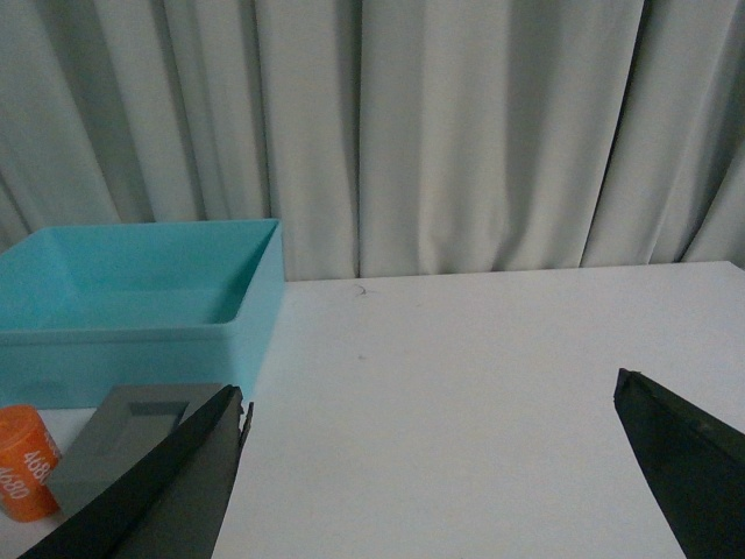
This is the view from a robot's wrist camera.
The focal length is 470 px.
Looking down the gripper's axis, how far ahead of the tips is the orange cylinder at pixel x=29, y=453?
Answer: around 15.3 cm
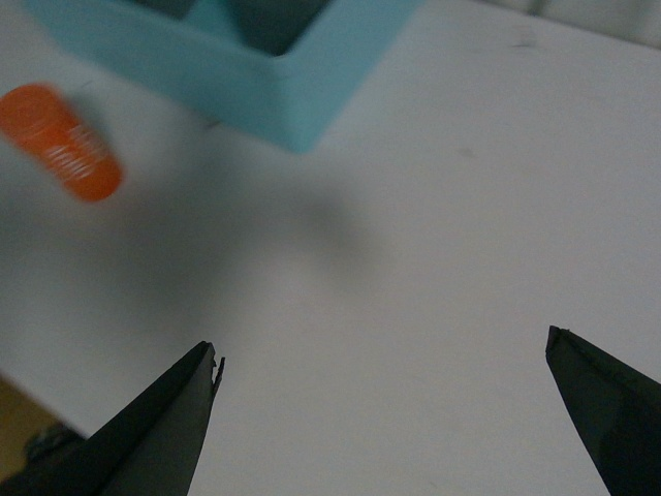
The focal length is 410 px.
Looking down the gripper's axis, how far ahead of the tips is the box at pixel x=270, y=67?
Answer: around 21.1 cm
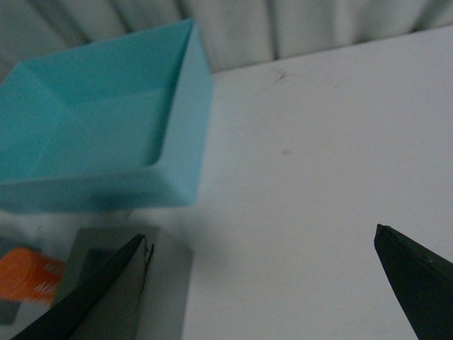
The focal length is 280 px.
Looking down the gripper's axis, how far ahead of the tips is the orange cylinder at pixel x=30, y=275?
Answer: around 10.4 cm
